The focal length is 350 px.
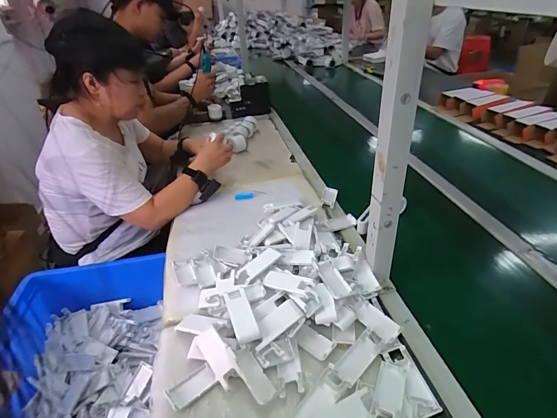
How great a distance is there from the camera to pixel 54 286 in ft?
2.915

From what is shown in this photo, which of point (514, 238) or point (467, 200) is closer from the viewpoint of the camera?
point (514, 238)

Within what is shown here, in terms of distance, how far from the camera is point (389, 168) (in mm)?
577

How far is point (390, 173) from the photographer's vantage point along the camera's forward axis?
581 millimetres

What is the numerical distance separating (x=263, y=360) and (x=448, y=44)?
8.542 feet

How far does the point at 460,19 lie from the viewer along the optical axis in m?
2.283

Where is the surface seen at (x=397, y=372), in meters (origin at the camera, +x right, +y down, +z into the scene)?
(0.181, 0.249, 0.528)

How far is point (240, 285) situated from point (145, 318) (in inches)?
15.80

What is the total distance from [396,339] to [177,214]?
26.62 inches

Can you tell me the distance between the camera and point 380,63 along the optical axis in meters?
2.170

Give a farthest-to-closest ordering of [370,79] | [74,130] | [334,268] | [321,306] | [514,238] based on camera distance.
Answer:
[370,79] > [74,130] > [514,238] > [334,268] > [321,306]

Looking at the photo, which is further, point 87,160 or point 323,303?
point 87,160

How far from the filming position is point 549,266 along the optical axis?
28.42 inches

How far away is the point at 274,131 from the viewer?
1.378 metres

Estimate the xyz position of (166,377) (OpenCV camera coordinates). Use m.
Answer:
(-0.177, 0.266, 0.547)

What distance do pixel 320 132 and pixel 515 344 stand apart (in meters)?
1.382

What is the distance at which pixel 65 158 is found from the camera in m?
0.901

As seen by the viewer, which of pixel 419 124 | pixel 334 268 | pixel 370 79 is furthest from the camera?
pixel 370 79

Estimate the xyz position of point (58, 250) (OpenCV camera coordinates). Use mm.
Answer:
(-660, 123, 1039)

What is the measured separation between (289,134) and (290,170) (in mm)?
286

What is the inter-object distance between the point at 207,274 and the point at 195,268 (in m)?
0.034

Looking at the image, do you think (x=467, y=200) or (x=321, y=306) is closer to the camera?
(x=321, y=306)

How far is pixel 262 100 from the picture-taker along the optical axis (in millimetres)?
1538
